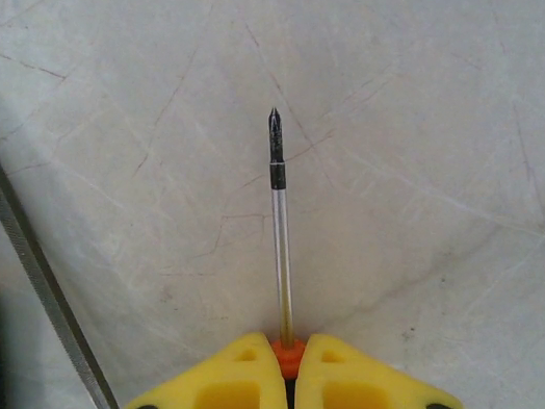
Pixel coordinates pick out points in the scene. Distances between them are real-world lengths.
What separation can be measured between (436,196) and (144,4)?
0.07 m

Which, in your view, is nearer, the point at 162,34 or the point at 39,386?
the point at 162,34

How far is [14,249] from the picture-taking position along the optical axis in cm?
9.1

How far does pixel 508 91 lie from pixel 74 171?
0.09 metres

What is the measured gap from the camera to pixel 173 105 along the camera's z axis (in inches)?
3.25

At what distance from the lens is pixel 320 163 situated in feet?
0.28

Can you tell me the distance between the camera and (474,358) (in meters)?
0.09

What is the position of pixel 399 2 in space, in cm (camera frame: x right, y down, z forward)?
(2.4, -3.8, 7.6)

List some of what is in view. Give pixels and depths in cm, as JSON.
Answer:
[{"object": "screwdriver", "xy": [281, 237], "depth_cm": 8.8}]

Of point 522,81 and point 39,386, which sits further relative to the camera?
point 39,386

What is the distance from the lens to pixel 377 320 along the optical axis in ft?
0.30

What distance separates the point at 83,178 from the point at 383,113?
0.208 feet

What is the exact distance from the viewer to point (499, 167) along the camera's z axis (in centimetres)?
8.2

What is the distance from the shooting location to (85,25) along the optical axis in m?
0.08

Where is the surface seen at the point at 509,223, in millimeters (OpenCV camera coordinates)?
(51, 4, 85)

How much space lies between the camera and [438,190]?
84 millimetres

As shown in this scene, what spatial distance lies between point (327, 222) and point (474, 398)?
0.190 ft
